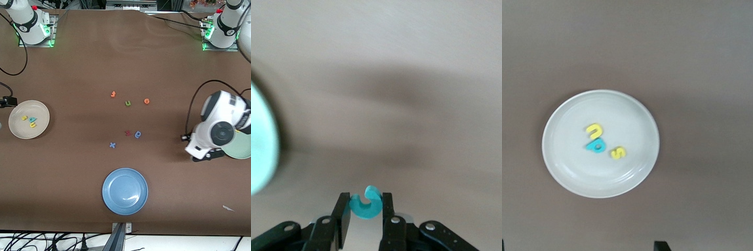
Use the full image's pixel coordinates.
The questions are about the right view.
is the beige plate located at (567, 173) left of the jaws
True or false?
True
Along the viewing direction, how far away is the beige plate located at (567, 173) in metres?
0.464
